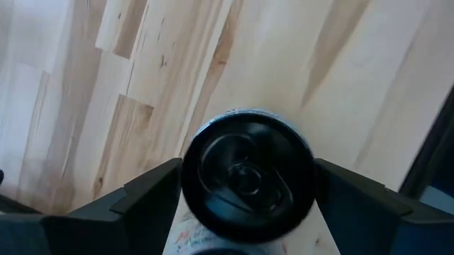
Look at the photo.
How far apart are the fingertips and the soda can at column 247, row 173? 8 mm
